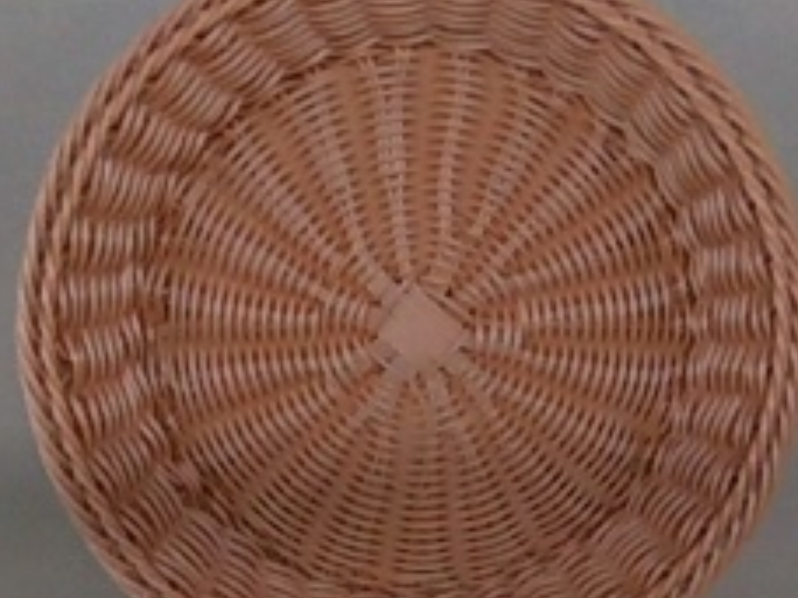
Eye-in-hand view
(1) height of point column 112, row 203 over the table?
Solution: Relative to the table, the height of point column 112, row 203 is 36 mm.
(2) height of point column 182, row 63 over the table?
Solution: Measured up from the table, point column 182, row 63 is at 44 mm.
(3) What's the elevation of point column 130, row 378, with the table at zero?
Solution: Point column 130, row 378 is 20 mm above the table.
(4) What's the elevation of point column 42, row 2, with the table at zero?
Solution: Point column 42, row 2 is 0 mm above the table.
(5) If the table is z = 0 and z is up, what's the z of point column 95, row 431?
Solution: Measured up from the table, point column 95, row 431 is at 41 mm.
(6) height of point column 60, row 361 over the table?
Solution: Measured up from the table, point column 60, row 361 is at 47 mm.
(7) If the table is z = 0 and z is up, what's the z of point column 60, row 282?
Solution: Point column 60, row 282 is 49 mm above the table.
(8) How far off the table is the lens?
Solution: The lens's height over the table is 558 mm.
